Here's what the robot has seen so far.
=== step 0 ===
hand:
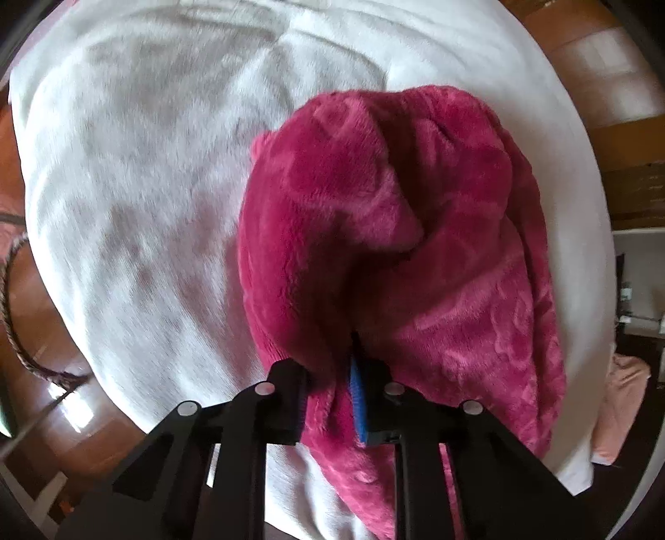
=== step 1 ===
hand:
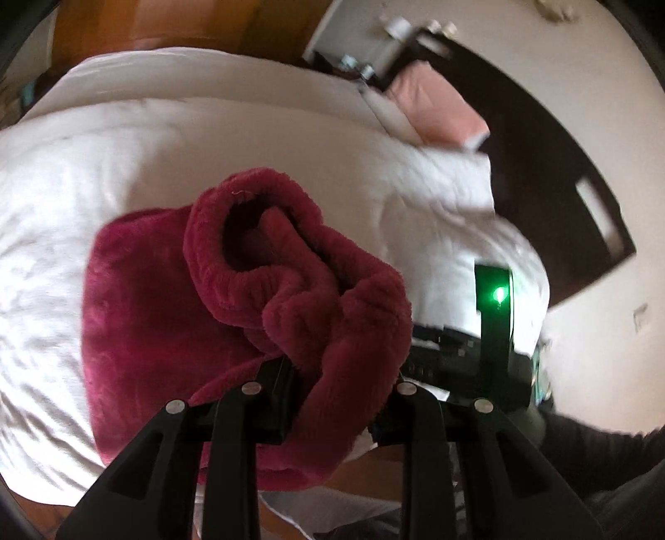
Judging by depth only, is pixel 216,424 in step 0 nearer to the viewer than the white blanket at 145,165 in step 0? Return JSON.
{"answer": true}
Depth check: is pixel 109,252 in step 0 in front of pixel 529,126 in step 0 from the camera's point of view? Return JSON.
{"answer": true}
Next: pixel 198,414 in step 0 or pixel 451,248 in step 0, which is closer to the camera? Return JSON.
{"answer": "pixel 198,414 in step 0"}
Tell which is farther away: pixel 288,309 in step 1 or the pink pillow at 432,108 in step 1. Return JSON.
{"answer": "pink pillow at 432,108 in step 1"}
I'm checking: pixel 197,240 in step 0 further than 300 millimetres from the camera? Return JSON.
{"answer": false}
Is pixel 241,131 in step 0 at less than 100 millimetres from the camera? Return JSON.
{"answer": false}
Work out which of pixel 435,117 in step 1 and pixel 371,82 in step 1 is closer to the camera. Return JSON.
{"answer": "pixel 435,117 in step 1"}
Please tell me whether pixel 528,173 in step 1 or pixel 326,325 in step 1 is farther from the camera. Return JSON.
{"answer": "pixel 528,173 in step 1"}
